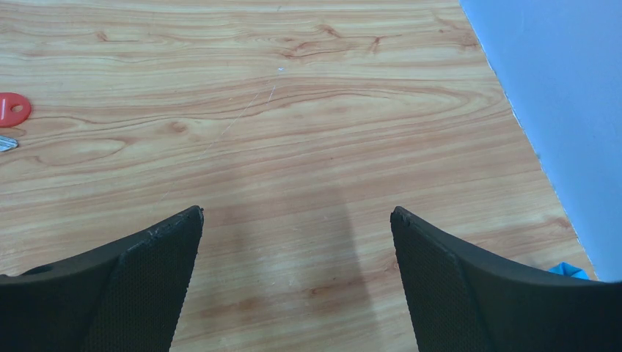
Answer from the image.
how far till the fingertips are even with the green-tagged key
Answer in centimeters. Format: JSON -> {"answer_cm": null}
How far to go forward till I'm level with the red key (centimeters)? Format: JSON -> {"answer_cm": 6.2}
